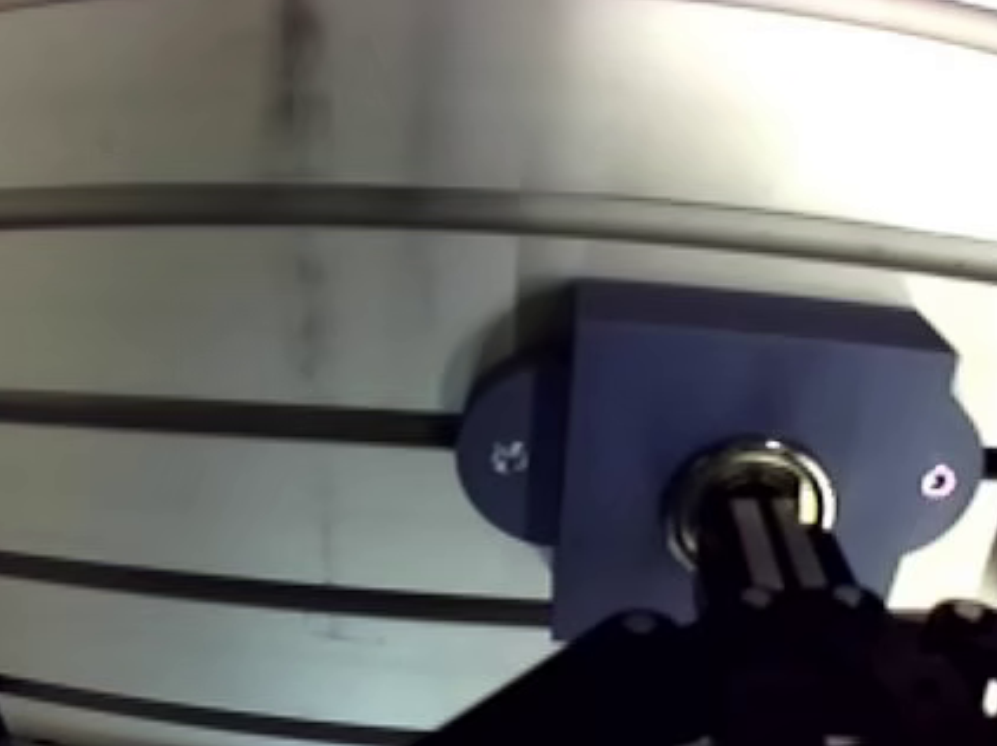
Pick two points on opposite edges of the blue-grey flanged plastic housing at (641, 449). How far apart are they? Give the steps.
Physical size ~ 10.7 cm
Endpoints: (460, 474), (963, 407)
Size in pixels = sqrt((963 - 460)**2 + (474 - 407)**2) = 507 px
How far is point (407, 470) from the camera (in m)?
0.202
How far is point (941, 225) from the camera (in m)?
0.176
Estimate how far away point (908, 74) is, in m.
0.161
